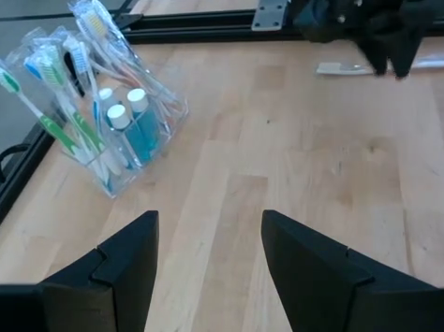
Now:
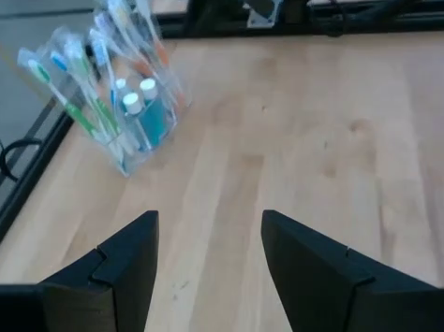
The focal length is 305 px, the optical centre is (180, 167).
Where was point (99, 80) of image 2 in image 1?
[80, 90]
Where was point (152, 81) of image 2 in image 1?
[141, 92]
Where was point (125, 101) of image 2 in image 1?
[111, 113]
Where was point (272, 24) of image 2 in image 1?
[278, 28]
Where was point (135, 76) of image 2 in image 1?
[122, 85]
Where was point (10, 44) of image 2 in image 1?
[12, 47]
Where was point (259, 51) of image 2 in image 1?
[265, 58]
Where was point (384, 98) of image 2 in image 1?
[407, 113]
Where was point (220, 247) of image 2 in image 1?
[216, 288]
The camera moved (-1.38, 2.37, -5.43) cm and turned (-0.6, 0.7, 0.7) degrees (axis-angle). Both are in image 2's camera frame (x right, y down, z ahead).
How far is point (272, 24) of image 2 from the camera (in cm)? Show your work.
Match in image 1: (278, 28)
Lens distortion: small
Without the rotation = (278, 28) rotated by (0.6, -0.7, -0.7) degrees = (273, 23)
Shift in x = 273 − 272 = 1 px, too small to triangulate
Depth by eye ≈ 56.8 cm
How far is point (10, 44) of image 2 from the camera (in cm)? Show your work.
Match in image 1: (12, 47)
Lens distortion: small
Without the rotation = (12, 47) rotated by (0.6, -0.7, -0.7) degrees = (5, 45)
Shift in x = 5 − 10 = -5 px, too small to triangulate
Depth by eye ≈ 271.6 cm
